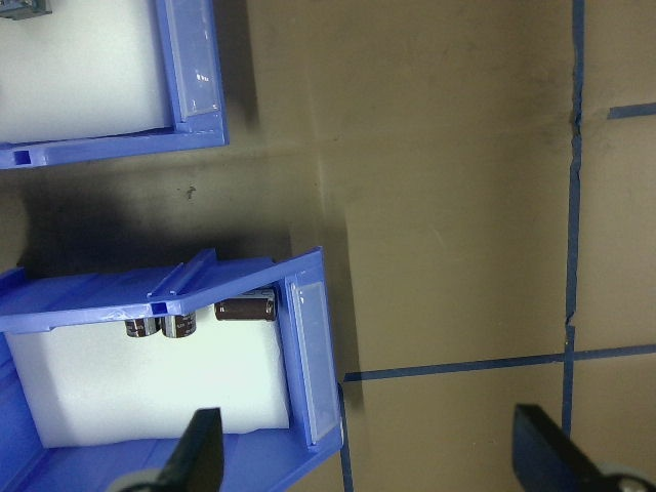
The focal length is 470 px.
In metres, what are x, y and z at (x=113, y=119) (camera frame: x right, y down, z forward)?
(-0.173, -0.099, 0.373)

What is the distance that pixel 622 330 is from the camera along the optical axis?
1.567ft

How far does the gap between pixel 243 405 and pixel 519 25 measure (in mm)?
416

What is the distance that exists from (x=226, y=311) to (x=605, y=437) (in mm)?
430

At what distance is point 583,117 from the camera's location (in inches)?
16.69

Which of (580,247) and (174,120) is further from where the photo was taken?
(580,247)

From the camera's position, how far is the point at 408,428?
508mm

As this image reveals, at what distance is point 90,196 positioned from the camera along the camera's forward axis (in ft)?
1.45

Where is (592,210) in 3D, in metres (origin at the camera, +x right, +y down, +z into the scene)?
(0.246, -0.033, 0.446)

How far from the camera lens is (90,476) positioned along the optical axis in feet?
1.36

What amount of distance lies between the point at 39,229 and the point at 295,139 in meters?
0.26

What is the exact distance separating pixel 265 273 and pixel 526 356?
0.29m

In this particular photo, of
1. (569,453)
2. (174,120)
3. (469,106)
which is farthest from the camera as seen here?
(469,106)

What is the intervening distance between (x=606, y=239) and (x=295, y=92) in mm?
323

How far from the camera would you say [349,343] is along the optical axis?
48.0cm

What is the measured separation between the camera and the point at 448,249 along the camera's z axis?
0.46 m

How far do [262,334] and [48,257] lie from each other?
0.23m

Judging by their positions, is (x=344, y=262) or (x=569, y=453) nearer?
(x=569, y=453)

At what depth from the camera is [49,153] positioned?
0.986ft

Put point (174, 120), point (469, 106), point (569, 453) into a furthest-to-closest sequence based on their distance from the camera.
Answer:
point (469, 106), point (174, 120), point (569, 453)

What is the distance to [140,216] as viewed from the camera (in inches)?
17.65

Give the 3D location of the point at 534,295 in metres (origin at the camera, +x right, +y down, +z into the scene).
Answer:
(0.200, 0.050, 0.468)
